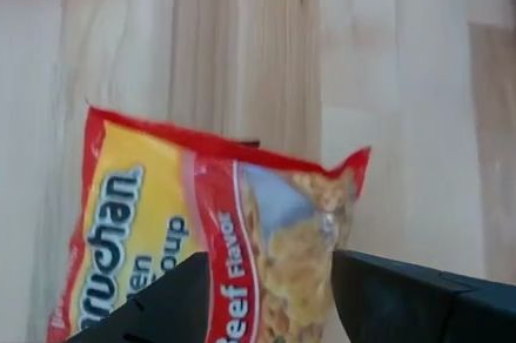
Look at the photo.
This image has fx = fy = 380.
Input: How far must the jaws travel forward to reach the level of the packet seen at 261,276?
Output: 2.6 cm.
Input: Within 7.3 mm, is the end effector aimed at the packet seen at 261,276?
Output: No.
